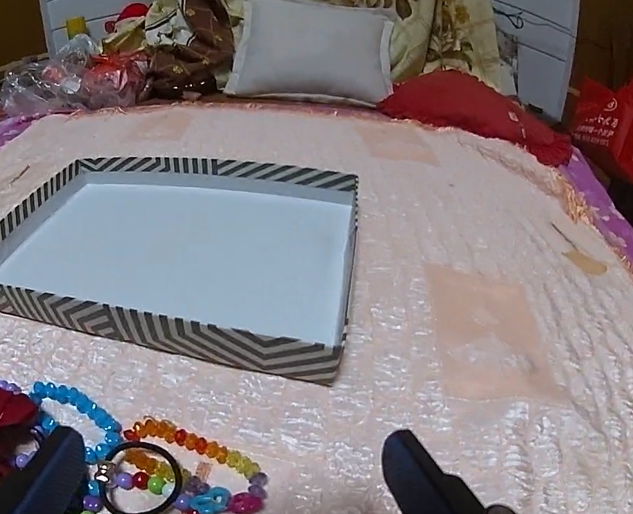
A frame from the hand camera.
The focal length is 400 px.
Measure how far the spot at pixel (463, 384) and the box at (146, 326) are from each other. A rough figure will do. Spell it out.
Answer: twenty-one centimetres
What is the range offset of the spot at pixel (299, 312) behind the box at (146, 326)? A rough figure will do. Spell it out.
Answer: six centimetres
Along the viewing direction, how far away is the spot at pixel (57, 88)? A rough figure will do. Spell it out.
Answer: eighty-three centimetres
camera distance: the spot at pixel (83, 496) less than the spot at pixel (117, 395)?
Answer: yes
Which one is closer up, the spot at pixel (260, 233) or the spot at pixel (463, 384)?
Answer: the spot at pixel (463, 384)
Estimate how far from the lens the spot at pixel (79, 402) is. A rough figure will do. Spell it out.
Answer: nineteen centimetres
